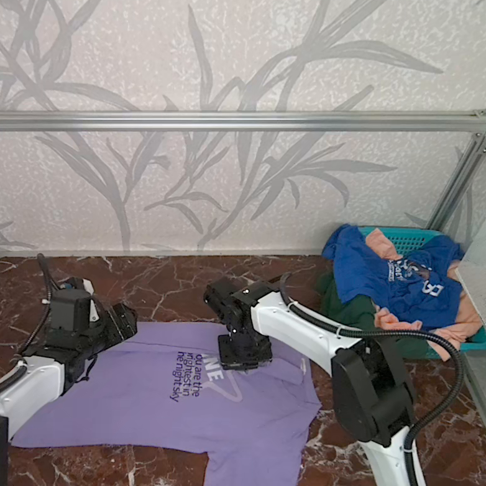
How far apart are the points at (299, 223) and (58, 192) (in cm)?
63.0
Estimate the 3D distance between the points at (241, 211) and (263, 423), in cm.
54.5
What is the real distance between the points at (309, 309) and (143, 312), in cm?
52.3
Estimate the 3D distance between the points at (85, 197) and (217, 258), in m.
0.381
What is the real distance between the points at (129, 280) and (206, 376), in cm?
34.5
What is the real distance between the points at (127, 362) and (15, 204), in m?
0.500
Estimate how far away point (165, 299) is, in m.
1.146
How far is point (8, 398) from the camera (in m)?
0.536
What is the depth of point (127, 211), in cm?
118.8
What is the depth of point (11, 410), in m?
0.517
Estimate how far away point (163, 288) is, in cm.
117.6
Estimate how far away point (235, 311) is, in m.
0.750
